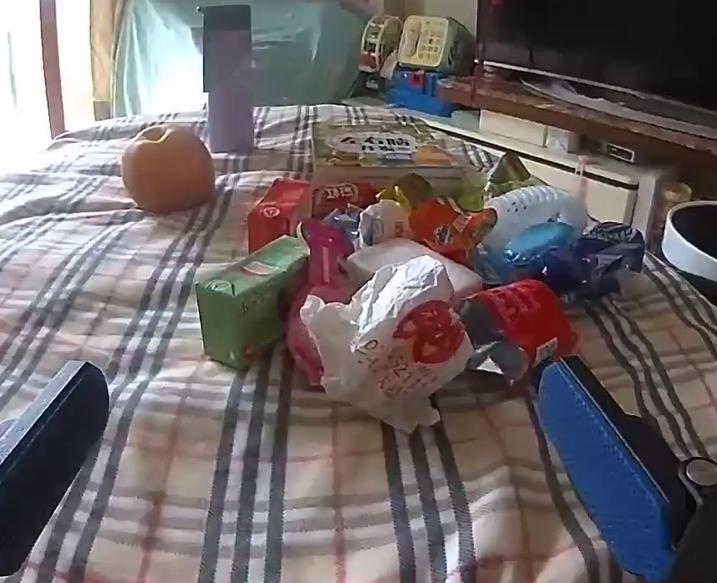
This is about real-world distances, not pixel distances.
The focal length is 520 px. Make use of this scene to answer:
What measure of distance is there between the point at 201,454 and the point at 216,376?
56 mm

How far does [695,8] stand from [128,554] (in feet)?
5.173

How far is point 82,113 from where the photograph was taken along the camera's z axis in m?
2.280

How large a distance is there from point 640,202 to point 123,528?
1379mm

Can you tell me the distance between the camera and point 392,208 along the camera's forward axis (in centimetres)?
38.2

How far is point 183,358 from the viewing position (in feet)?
0.978

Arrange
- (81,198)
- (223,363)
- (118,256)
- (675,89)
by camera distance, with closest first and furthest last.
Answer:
(223,363)
(118,256)
(81,198)
(675,89)

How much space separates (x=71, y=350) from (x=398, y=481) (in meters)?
0.210

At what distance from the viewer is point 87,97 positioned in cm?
224.4

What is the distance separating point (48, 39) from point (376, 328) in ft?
8.696

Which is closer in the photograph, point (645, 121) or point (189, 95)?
point (645, 121)

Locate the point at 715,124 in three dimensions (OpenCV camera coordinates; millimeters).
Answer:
(1021, -418, 1167)

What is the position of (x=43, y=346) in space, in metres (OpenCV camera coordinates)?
(-0.196, 0.041, 0.287)

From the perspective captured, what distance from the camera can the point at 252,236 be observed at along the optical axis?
0.365m

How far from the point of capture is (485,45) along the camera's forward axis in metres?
1.578

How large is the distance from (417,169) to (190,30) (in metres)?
1.679

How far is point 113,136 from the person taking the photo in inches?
27.54

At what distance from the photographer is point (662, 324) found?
33.4 centimetres

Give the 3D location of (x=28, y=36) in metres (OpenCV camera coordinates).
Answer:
(-1.746, -1.291, 2.113)

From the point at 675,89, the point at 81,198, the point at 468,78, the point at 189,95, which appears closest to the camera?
the point at 81,198

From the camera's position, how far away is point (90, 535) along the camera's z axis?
18.6 centimetres
